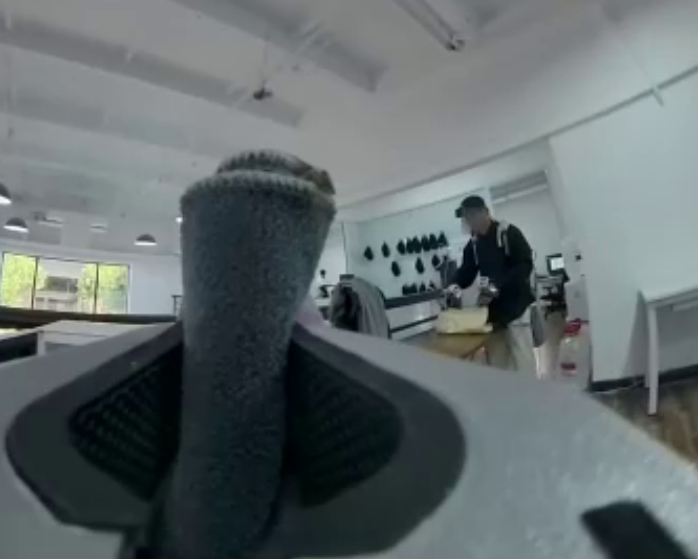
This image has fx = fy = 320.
Which has more distance from the camera: point x=45, y=279 or point x=504, y=49? Use a full sentence.
=> Seen from the camera, of point x=504, y=49 and point x=45, y=279 the further one is point x=45, y=279.
Camera distance of point x=447, y=114? (in cm) Use a full sentence.
=> Point x=447, y=114 lies at roughly 313 centimeters from the camera.
Of point x=170, y=279 and point x=116, y=32, which one is farther from the camera? Use a full sentence.
=> Checking point x=116, y=32 against point x=170, y=279, the farther from the camera turns out to be point x=170, y=279.
Which object, point x=13, y=91 or point x=107, y=231, has more distance to the camera? Use a full sentence.
=> Looking at point x=13, y=91 and point x=107, y=231, the one further back is point x=107, y=231.
Taking depth into account, what's the distance between point x=45, y=279 and point x=447, y=114? (in cm) Use a full sentence.
=> distance from point x=45, y=279 to point x=447, y=114 is roughly 743 centimeters
